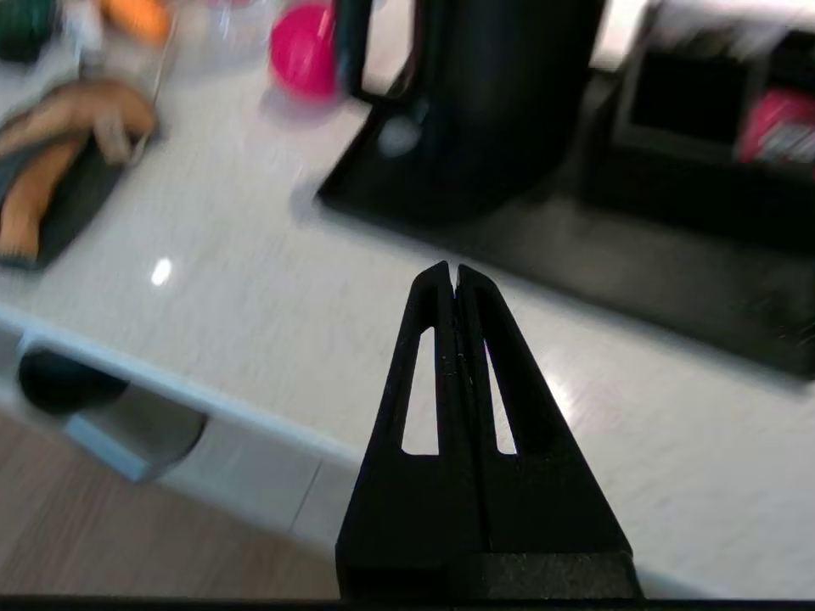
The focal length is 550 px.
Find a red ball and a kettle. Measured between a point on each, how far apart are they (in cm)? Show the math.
Red ball: pixel (300, 41), depth ≈ 42.8 cm
Kettle: pixel (486, 92), depth ≈ 36.6 cm
Offset across the image ≈ 15.0 cm
Depth offset = 42.8 - 36.6 = 6.2 cm
Straight-line distance = √(offset across the image² + depth offset²) = √(15.0² + 6.2²) = 16.2 cm
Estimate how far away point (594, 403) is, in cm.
34.6
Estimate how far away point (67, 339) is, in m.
0.377
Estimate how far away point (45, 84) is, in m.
0.505
